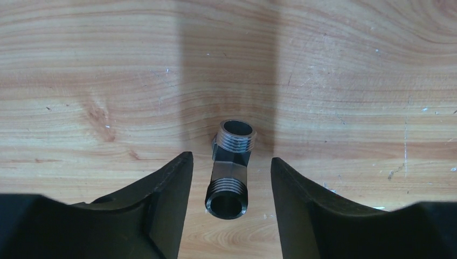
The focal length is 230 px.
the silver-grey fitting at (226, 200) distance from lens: 11 cm.
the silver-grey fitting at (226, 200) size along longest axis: 5 cm.
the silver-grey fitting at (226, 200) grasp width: 2 cm.
